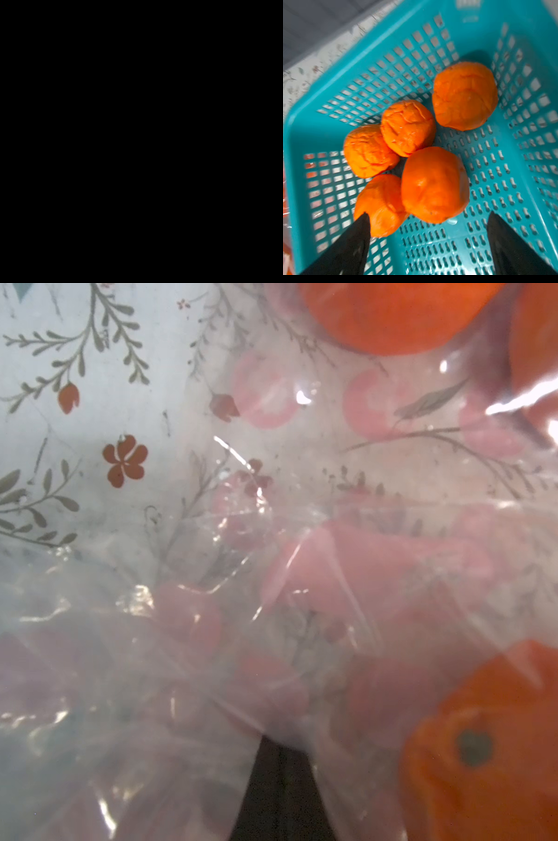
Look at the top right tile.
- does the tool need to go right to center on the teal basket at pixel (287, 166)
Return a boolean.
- False
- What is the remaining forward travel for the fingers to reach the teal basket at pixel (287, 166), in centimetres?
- Approx. 7.3 centimetres.
